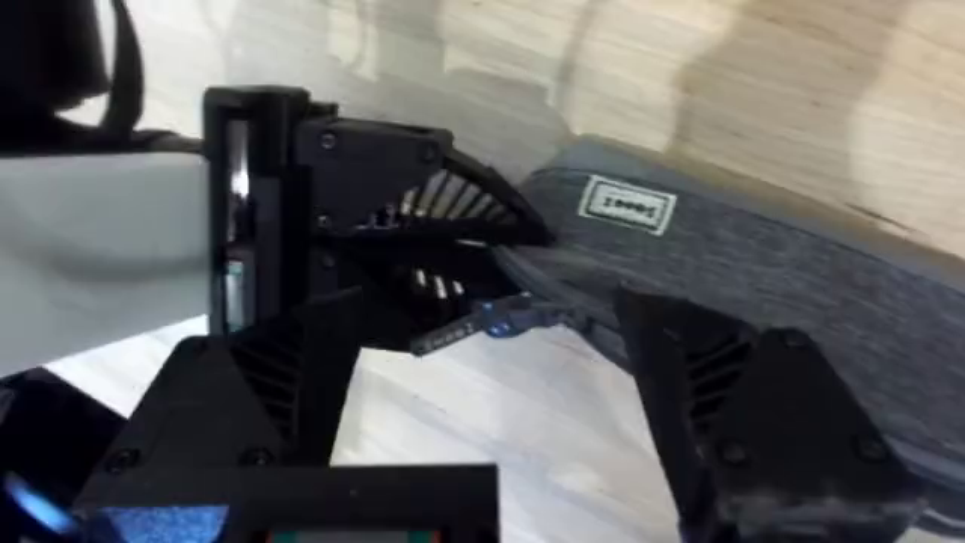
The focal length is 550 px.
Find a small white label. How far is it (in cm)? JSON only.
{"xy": [618, 202], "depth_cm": 23.4}
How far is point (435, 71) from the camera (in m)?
0.292
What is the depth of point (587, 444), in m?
0.349
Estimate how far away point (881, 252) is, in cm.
21.9
